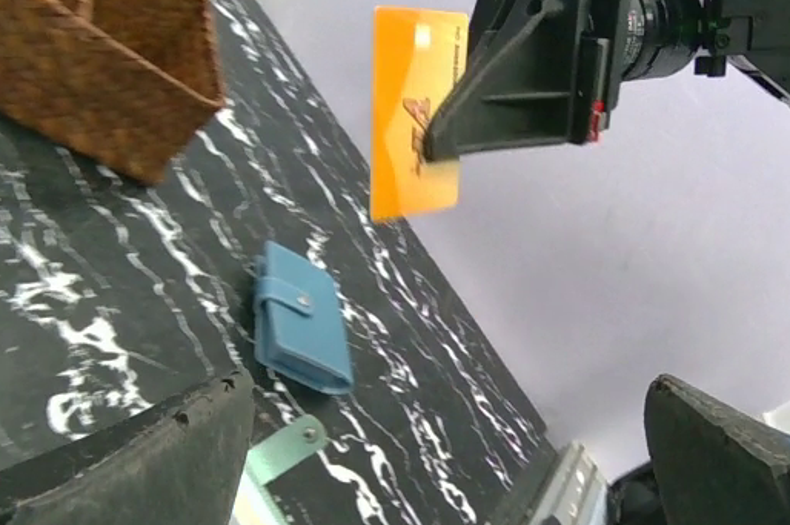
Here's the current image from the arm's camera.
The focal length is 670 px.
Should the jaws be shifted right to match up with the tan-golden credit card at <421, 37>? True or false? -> false
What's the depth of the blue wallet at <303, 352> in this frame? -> 0.440 m
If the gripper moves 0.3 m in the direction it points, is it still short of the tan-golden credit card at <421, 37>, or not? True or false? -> false
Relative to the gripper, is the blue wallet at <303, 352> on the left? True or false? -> true
